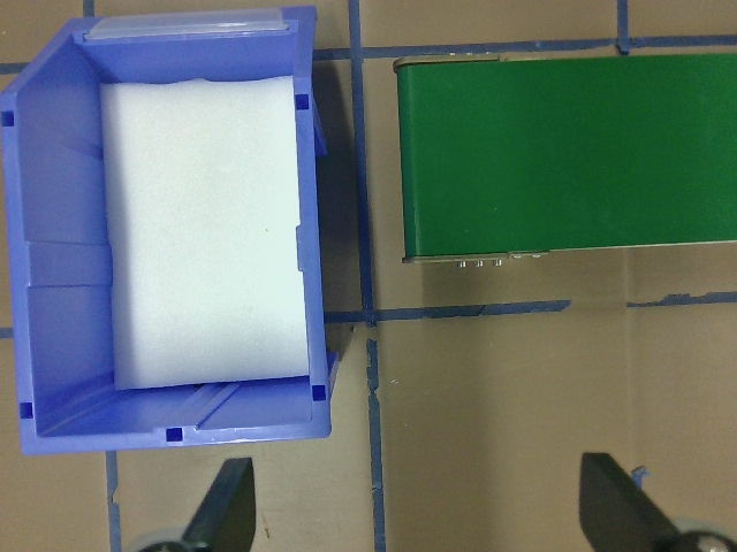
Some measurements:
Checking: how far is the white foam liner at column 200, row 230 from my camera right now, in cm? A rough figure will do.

44

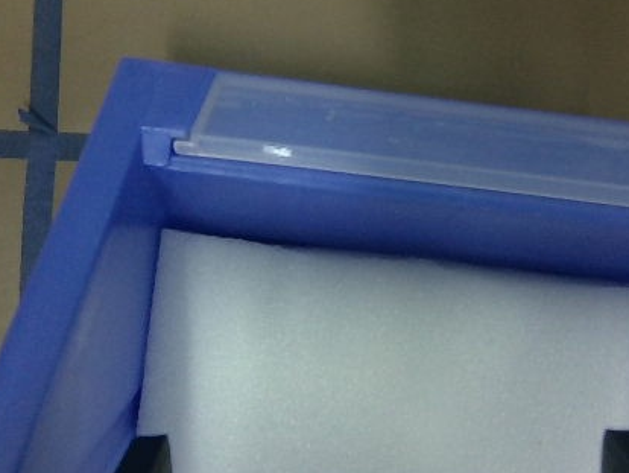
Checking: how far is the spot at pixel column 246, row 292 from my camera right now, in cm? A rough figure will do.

22

